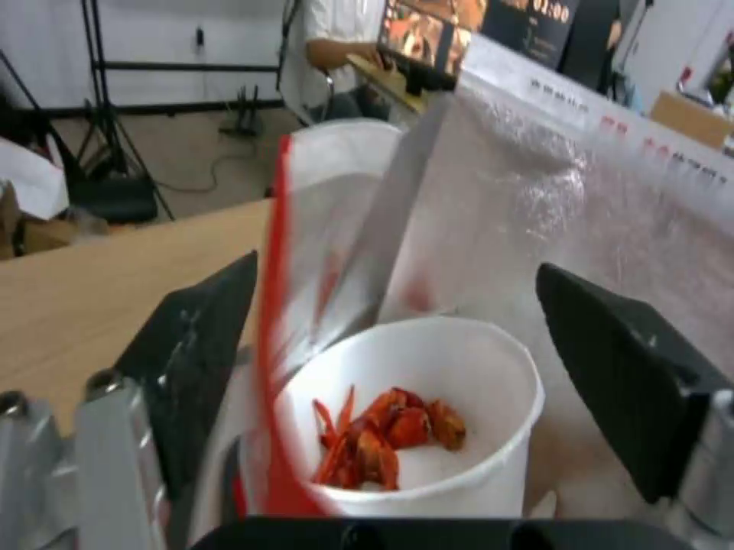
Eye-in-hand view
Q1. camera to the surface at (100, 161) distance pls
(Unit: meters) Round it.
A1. It's roughly 1.93 m from the lens.

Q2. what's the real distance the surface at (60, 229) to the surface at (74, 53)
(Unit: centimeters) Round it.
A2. It comes to 123 cm.

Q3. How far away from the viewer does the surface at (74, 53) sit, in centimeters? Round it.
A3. Its depth is about 216 cm.

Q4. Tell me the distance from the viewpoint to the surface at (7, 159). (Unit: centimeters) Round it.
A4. The depth is 137 cm.

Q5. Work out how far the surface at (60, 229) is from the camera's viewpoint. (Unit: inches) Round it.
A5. 57 in, roughly.

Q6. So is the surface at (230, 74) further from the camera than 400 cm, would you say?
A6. no

